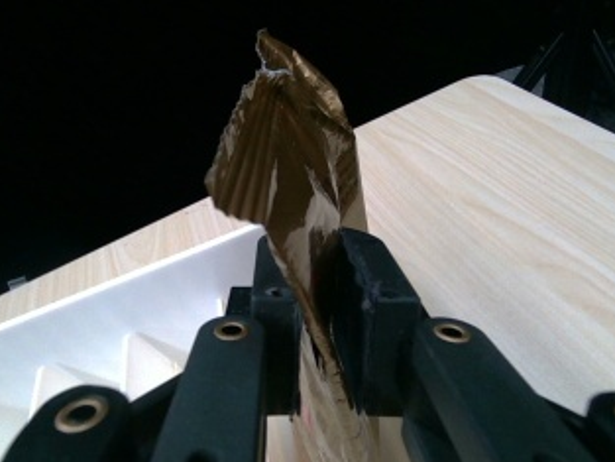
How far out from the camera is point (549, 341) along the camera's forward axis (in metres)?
0.228

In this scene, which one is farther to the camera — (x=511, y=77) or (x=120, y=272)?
(x=511, y=77)

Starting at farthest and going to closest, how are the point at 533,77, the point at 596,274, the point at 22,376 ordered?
the point at 533,77
the point at 596,274
the point at 22,376

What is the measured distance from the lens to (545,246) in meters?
0.267

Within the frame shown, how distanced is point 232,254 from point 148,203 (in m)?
0.770

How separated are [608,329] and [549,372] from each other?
0.039 metres

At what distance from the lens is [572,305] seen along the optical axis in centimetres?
23.8

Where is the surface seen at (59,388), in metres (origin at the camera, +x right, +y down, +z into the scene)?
(-0.134, 0.085, 0.219)

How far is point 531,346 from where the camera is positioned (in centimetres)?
22.8

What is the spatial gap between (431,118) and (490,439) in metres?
0.366

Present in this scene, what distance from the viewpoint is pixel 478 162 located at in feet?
1.088

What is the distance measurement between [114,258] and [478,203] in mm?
298

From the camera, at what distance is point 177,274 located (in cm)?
20.8

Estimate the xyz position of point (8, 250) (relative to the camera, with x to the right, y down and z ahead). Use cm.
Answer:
(-66.5, 4.4, 89.6)

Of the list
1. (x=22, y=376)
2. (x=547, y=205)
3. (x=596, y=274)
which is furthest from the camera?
(x=547, y=205)

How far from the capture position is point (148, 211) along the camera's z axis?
921 mm

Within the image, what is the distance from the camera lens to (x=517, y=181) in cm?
30.8

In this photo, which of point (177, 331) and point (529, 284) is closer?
point (177, 331)

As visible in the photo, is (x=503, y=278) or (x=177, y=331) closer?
(x=177, y=331)

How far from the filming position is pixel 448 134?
0.363 metres

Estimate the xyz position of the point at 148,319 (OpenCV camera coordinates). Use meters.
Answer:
(-0.085, 0.047, 0.221)

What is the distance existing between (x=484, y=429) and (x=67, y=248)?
1.047m

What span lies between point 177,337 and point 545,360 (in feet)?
0.630
